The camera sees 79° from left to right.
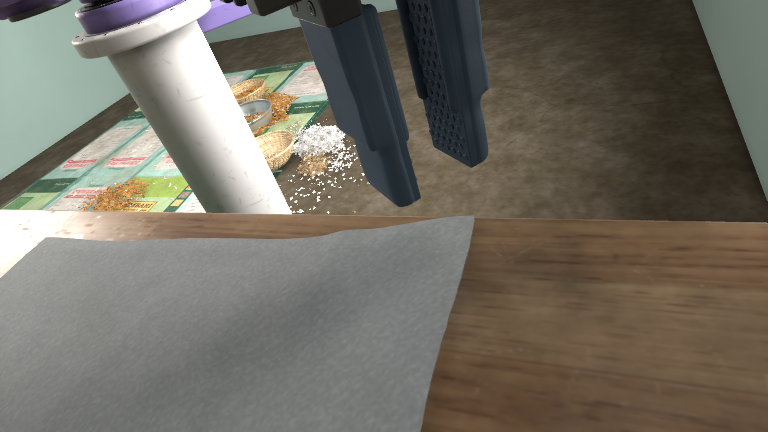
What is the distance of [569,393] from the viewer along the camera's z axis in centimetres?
15.2

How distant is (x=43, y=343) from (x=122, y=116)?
12.959 ft

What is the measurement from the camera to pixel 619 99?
1964 mm

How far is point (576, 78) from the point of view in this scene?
7.218 ft

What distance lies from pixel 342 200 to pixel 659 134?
4.000ft

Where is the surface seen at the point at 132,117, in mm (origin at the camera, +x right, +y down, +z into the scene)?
(-1897, -743, 3539)

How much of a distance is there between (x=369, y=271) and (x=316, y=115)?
100.10 inches

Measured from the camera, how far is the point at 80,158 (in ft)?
10.32

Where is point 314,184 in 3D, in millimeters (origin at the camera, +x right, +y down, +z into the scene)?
(-309, -140, 2086)

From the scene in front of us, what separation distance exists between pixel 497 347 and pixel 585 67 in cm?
241.0

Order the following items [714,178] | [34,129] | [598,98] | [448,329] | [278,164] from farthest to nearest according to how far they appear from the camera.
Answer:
[34,129], [278,164], [598,98], [714,178], [448,329]

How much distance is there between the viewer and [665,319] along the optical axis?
0.16m

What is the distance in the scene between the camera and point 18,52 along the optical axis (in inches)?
130.99

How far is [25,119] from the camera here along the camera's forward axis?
337.5 centimetres

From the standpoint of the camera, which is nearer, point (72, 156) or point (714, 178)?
point (714, 178)

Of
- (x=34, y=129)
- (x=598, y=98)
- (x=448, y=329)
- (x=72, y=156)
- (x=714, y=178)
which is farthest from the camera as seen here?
(x=34, y=129)

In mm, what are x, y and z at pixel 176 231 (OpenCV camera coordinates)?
(-130, 10, 295)

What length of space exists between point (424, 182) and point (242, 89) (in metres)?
1.87

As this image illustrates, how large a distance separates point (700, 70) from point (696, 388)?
230.5cm

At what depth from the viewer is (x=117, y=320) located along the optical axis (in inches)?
9.46

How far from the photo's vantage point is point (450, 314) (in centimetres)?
18.9

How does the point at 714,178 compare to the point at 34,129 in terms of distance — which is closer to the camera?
the point at 714,178

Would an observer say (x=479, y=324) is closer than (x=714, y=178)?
Yes
